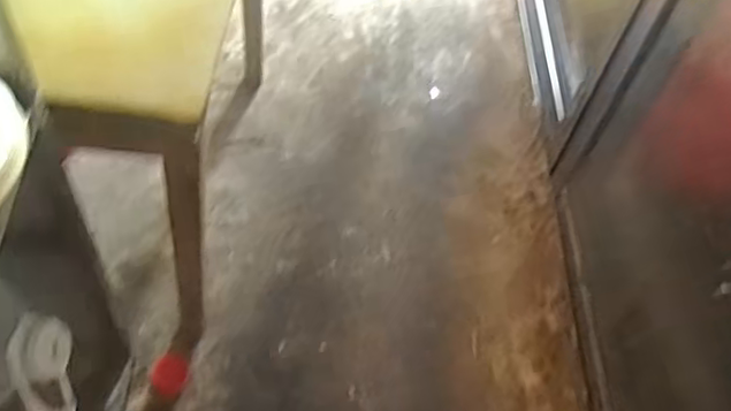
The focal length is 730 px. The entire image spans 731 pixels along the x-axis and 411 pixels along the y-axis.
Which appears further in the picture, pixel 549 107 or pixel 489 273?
pixel 549 107

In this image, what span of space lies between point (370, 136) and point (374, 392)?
0.597m

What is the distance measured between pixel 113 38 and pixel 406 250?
34.07 inches

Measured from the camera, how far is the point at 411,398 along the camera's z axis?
4.667ft

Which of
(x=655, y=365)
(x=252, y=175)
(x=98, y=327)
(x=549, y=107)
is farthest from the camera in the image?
(x=549, y=107)

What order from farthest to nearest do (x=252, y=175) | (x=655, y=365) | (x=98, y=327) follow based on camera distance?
(x=252, y=175)
(x=655, y=365)
(x=98, y=327)

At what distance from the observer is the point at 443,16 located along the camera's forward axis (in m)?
1.968

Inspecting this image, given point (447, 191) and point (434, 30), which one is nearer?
point (447, 191)

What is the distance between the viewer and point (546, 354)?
58.42 inches

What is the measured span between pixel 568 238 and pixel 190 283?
79.0 centimetres

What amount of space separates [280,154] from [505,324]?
0.592 m

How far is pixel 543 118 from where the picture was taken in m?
1.787

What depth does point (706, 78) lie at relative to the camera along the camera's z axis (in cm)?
144.2

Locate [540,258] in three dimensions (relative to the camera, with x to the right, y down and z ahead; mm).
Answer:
(344, 104, 1567)

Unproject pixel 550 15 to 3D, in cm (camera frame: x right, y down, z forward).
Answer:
(47.8, -50.1, 200.3)

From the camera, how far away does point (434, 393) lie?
143.3cm

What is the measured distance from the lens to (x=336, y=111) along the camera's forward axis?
1753 millimetres

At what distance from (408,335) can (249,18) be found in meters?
0.754

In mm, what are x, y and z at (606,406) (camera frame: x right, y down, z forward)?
(409, 348, 1393)

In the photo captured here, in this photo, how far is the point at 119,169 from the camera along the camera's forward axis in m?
1.523

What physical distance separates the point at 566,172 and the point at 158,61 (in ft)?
3.092

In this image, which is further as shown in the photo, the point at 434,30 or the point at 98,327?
the point at 434,30

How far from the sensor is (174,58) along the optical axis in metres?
0.857
